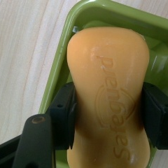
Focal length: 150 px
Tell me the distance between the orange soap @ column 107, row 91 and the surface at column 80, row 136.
29 mm.
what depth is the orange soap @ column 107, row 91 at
74 mm.
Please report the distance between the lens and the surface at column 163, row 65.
118 mm.
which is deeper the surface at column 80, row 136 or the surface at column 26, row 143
The surface at column 80, row 136.
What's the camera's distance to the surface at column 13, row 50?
148 mm.
